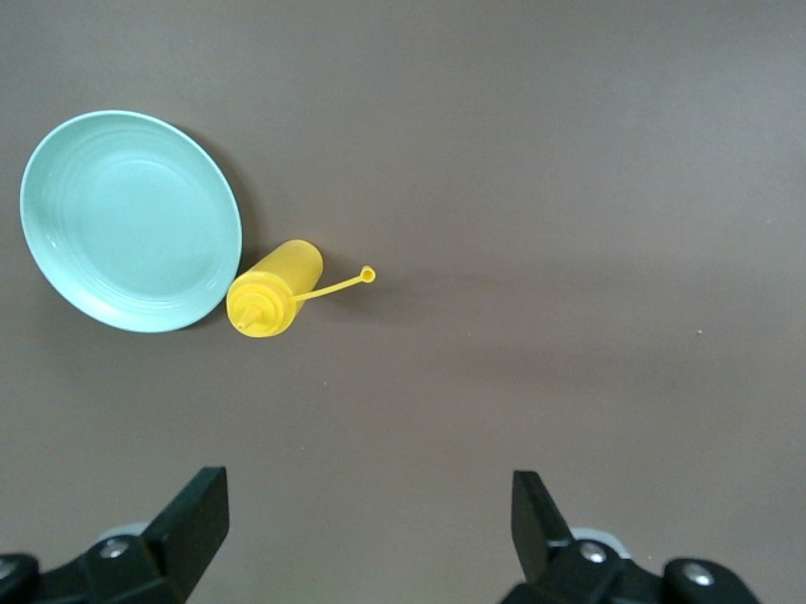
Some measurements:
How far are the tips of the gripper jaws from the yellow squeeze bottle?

about 0.189m

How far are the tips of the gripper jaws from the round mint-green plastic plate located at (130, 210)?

about 0.405m

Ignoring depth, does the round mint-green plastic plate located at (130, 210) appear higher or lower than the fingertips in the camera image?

higher

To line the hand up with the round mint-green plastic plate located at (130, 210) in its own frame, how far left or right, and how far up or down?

left: 0.243m / up: 0.113m

